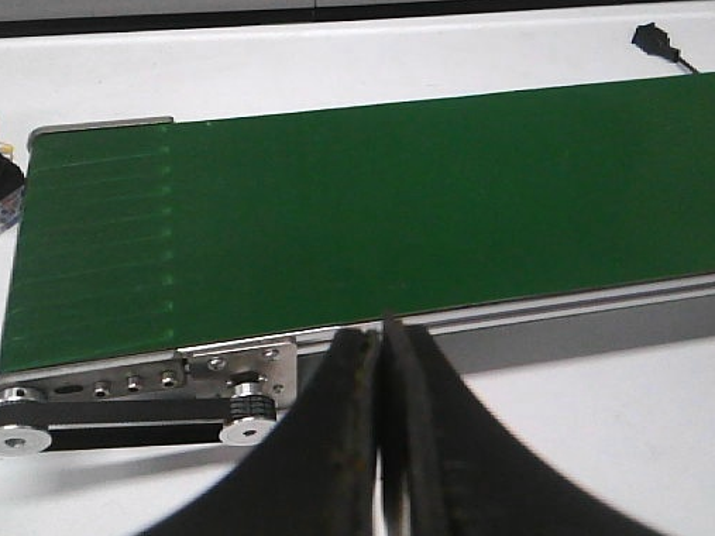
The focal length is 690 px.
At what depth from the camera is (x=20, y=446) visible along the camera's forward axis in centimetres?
30.4

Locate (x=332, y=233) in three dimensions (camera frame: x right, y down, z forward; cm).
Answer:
(-1.3, -1.8, 35.8)

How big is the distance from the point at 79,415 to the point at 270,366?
83mm

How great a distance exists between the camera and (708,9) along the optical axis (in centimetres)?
60.7

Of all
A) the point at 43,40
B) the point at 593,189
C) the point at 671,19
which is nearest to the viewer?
the point at 593,189

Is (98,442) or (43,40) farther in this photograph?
(43,40)

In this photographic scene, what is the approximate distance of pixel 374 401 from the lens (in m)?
0.102

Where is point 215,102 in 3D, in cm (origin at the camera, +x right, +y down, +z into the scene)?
(-10.6, -12.4, 51.2)

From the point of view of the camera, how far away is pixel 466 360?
383mm

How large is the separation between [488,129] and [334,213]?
113 millimetres

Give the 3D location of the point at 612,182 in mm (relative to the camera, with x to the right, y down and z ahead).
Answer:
(144, -48, 385)

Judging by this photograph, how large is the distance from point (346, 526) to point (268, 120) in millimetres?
360

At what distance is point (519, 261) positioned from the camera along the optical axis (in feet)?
1.154

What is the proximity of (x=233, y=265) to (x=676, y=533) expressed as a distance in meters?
0.254

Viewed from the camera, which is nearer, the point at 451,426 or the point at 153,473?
the point at 451,426

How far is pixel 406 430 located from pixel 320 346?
0.247 meters

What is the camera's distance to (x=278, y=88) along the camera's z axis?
52.4cm

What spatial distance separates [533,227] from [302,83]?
0.806 feet

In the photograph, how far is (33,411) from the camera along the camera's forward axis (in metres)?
0.298

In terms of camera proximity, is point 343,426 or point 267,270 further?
point 267,270

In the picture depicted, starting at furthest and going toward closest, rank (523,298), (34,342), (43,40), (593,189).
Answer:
(43,40)
(593,189)
(523,298)
(34,342)

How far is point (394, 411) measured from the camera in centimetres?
11.0

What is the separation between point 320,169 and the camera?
38.3 cm
